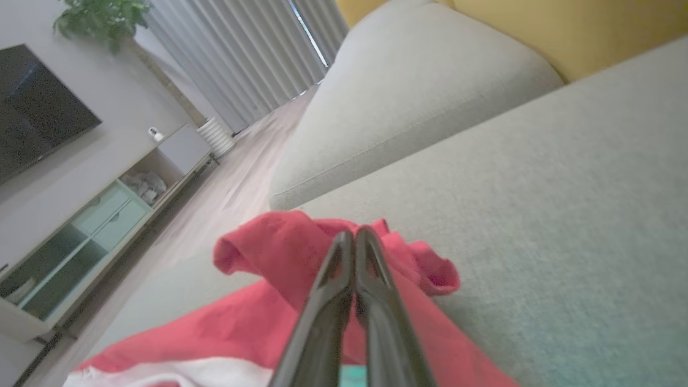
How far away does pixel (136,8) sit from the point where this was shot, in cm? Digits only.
286.0

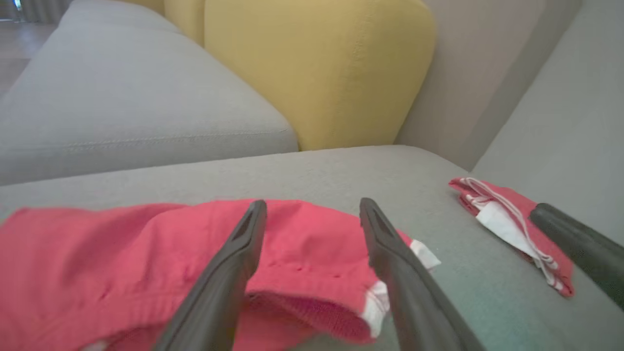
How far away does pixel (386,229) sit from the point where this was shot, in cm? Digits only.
8.9

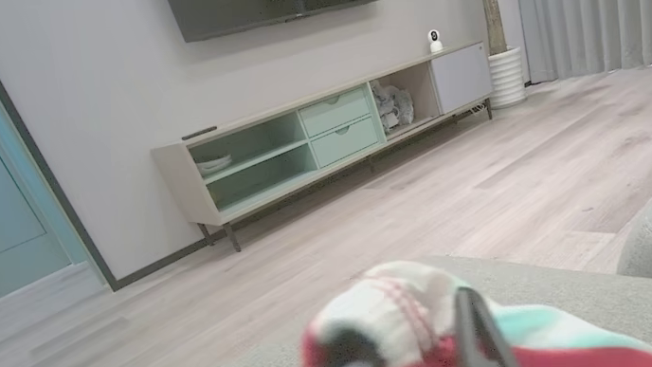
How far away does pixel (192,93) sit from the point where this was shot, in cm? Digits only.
239.0

